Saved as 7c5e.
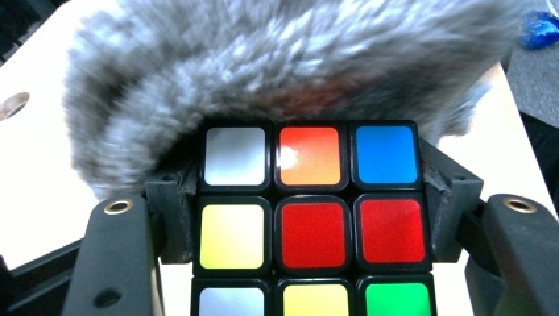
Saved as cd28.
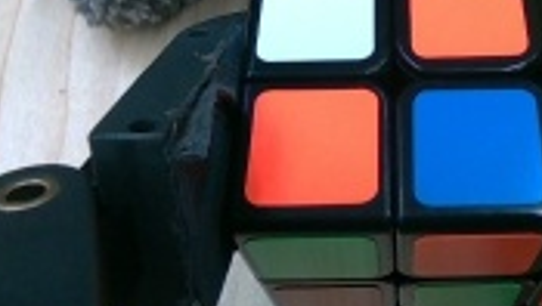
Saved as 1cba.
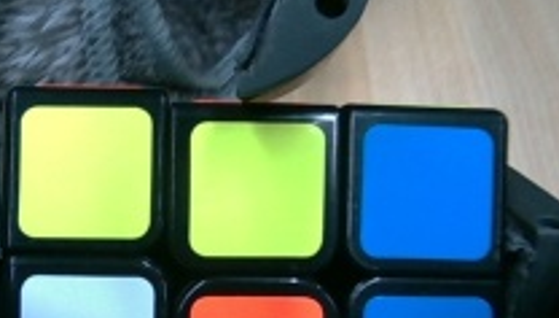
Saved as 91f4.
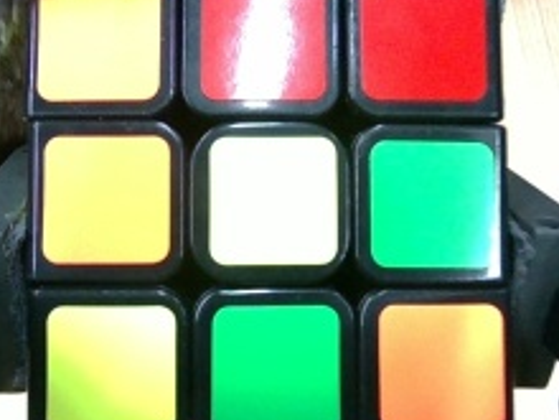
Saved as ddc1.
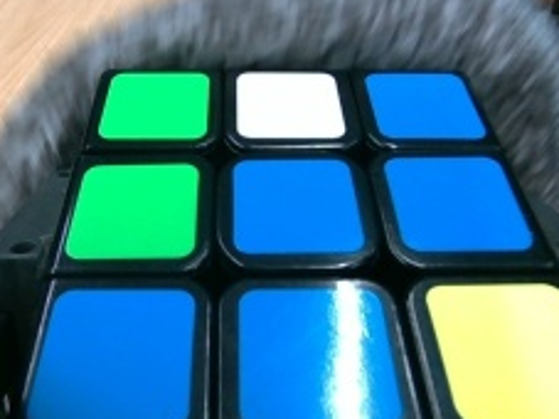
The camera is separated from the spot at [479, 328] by 6.6 centimetres.
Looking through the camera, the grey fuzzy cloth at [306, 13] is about 11.2 centimetres away.
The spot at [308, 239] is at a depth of 7.4 centimetres.
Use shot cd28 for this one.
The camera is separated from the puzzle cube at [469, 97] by 7.7 centimetres.
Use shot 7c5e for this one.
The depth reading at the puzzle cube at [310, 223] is 7.8 centimetres.
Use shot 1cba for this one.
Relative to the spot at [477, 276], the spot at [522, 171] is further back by 10.3 centimetres.
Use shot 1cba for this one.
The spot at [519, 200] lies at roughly 6.9 centimetres from the camera.
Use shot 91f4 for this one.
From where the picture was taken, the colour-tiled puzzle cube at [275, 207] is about 7.6 centimetres away.
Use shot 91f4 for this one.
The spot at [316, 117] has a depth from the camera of 7.7 centimetres.
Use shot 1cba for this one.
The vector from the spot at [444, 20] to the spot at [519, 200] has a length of 14.1 centimetres.
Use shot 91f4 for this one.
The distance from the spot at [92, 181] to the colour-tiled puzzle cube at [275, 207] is 2.5 centimetres.
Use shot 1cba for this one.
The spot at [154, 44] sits 11.5 centimetres from the camera.
